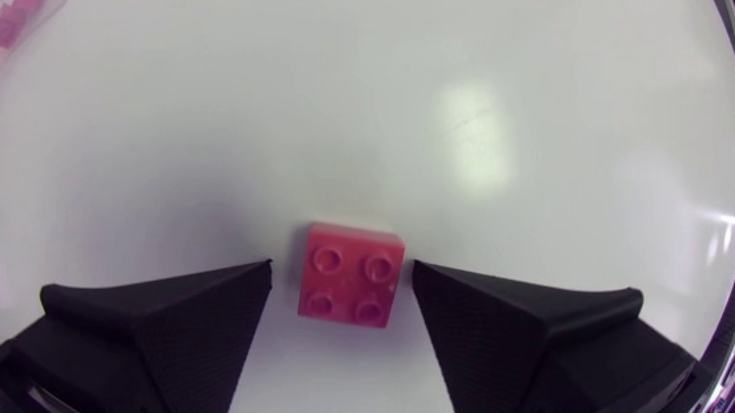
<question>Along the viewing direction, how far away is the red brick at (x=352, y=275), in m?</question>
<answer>Approximately 0.099 m.</answer>
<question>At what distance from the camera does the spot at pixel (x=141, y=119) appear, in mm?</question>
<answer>It's roughly 105 mm from the lens.</answer>
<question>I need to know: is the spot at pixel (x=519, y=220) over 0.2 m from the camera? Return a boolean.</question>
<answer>false</answer>
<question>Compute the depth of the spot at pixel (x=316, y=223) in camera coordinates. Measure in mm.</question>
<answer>114 mm or so.</answer>
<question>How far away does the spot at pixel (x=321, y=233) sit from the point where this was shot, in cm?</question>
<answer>Approximately 9.9 cm.</answer>
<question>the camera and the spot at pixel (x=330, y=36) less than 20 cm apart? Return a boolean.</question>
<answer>true</answer>
